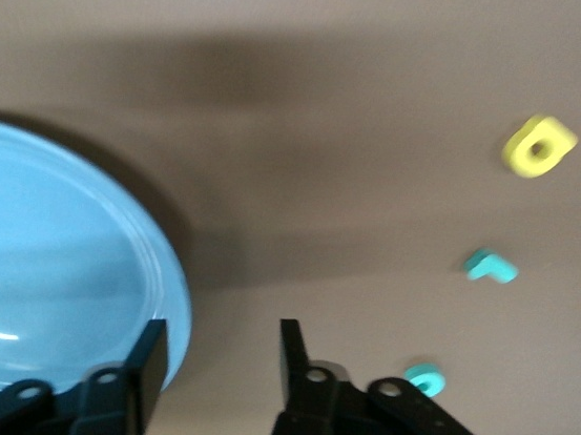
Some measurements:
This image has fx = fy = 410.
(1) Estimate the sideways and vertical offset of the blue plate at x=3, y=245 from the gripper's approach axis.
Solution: Go 11.4 cm left and 2.9 cm up.
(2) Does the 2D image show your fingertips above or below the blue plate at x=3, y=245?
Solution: The fingertips appear below the blue plate at x=3, y=245 in the 2D image.
